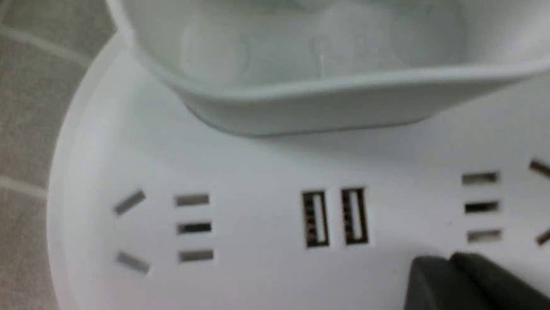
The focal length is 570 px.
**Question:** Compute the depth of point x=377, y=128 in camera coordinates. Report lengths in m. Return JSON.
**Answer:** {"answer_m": 0.128}

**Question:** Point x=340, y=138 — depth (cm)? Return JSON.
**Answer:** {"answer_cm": 12.8}

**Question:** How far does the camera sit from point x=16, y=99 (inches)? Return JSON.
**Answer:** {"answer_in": 5.9}

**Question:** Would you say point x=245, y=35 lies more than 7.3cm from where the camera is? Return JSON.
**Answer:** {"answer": true}

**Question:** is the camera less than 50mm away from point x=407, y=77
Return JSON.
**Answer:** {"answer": false}

